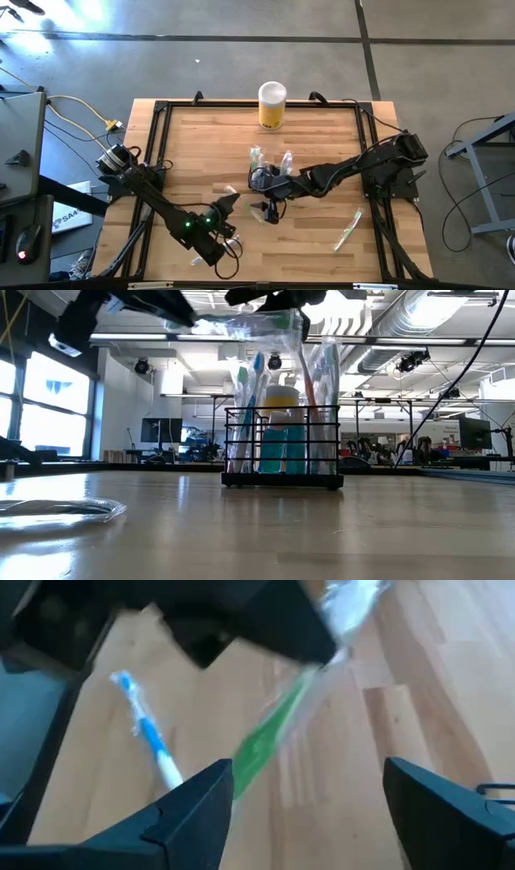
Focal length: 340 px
The separation between the fingertips and the blue toothbrush located at 150,737 measures 0.257 metres.
